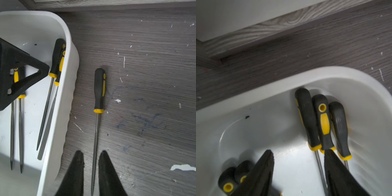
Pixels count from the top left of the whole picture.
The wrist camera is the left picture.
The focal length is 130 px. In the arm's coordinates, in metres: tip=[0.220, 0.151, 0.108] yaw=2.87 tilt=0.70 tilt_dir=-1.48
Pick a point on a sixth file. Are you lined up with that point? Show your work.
Sixth file: pixel (99, 90)
Spot straight below the gripper: (113, 133)
Error right in the image ≈ -0.017 m
Error up in the image ≈ 0.057 m
Image right, in the arm's axes = (cos(yaw), sin(yaw)) = (cos(2.87), sin(2.87)) = (-0.963, 0.268)
Image up, in the arm's axes = (-sin(yaw), cos(yaw)) = (-0.268, -0.963)
Move = error right × image right + error up × image up = -0.017 × (-0.963, 0.268) + 0.057 × (-0.268, -0.963) = (0.001, -0.059) m
Goal = tip + move = (0.220, 0.151) + (0.001, -0.059) = (0.221, 0.092) m
Length of the move = √(0.001² + (-0.059)²) = 0.059 m
Lined up (within 0.02 m)? 0.059 ≥ 0.02, so no
